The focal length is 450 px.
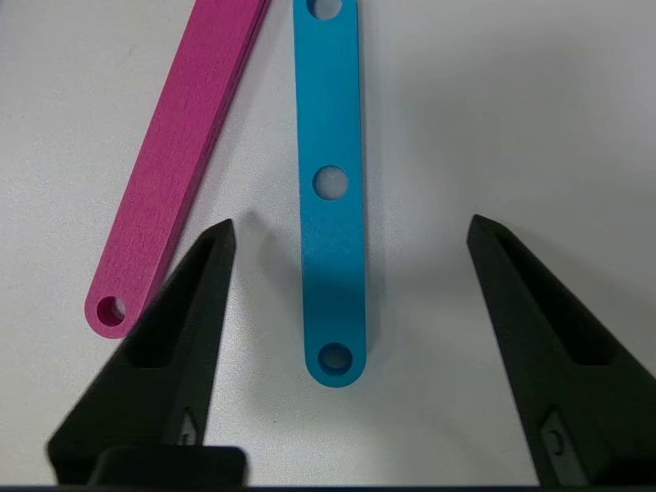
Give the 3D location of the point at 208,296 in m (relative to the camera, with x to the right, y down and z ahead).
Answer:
(-0.028, 0.012, 0.102)

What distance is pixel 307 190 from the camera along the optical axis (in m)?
0.13

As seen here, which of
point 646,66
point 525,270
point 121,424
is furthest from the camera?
point 646,66

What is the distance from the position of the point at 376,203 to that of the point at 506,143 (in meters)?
0.04

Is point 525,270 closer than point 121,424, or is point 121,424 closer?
point 121,424

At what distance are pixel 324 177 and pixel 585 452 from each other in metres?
0.09

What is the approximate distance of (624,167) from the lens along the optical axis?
128mm

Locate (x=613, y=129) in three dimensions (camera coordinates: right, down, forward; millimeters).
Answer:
(82, -33, 129)

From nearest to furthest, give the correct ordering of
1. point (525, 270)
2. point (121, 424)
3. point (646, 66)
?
point (121, 424) < point (525, 270) < point (646, 66)

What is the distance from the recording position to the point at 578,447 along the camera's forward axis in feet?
0.25

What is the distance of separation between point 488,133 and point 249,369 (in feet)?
0.33

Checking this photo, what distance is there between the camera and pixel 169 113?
0.13 meters

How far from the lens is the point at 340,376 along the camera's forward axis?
127 millimetres

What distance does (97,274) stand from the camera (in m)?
0.13

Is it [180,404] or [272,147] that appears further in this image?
[272,147]

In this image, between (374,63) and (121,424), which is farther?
(374,63)

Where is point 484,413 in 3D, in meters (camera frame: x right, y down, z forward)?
(0.046, 0.049, 0.131)

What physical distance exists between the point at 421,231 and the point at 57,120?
4.66 inches

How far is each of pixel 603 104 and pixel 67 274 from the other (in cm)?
16.9

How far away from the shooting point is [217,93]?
12.8 cm

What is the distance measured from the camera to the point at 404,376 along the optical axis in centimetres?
13.2

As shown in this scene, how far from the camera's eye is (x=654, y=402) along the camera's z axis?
0.244ft

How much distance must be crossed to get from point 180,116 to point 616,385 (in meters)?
0.12
